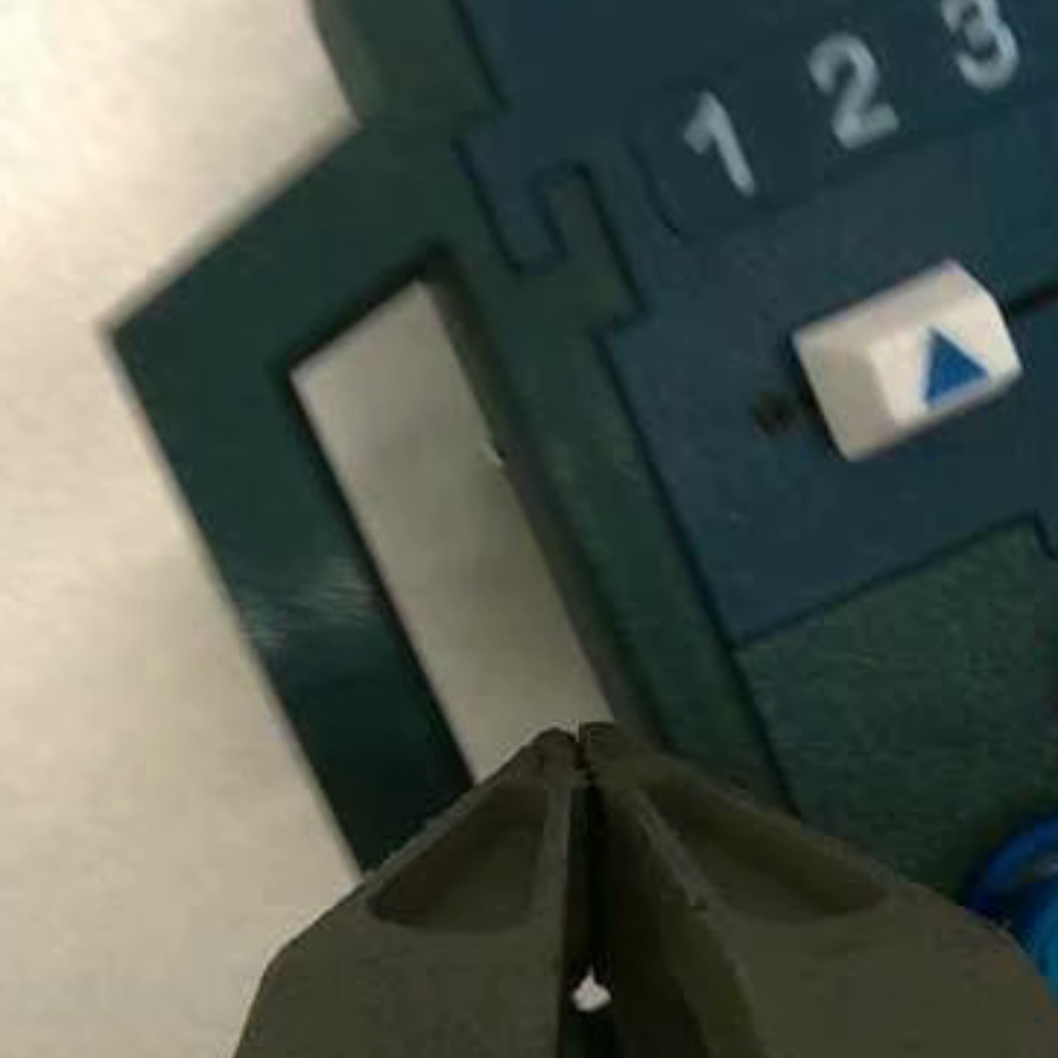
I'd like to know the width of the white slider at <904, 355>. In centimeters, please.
2.0 cm
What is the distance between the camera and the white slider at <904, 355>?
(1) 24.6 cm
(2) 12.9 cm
2
